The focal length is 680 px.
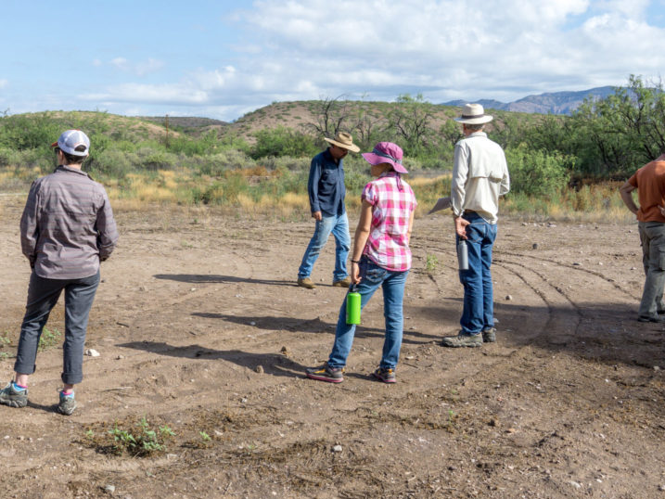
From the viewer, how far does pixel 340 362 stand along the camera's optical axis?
527 centimetres

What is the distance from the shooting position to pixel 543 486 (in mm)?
3769

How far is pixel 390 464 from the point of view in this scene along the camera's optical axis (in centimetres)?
397

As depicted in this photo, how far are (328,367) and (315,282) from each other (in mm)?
3864

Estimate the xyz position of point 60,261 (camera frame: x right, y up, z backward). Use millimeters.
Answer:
(-1667, -71, -4097)

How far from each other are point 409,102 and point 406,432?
179ft

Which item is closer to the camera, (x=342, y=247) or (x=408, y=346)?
(x=408, y=346)

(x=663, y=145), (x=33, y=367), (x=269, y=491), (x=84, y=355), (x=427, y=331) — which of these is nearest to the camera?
(x=269, y=491)

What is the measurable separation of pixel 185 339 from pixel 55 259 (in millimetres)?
2384

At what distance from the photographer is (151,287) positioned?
858cm

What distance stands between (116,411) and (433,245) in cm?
846

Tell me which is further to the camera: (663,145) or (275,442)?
(663,145)

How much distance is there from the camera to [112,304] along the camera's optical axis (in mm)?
7627

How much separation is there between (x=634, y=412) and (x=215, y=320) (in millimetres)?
3994

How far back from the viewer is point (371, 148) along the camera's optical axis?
4152 cm

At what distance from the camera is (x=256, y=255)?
36.4ft

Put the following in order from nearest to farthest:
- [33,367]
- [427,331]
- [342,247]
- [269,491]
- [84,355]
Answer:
1. [269,491]
2. [33,367]
3. [84,355]
4. [427,331]
5. [342,247]

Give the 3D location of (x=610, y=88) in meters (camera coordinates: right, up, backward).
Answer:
(8.99, 5.21, -22.83)

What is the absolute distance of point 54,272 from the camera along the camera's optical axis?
4090 millimetres

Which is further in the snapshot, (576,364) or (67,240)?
(576,364)

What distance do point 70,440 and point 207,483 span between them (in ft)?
3.38

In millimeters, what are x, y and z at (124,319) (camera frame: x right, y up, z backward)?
(-2165, -729, -6994)

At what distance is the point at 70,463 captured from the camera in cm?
378
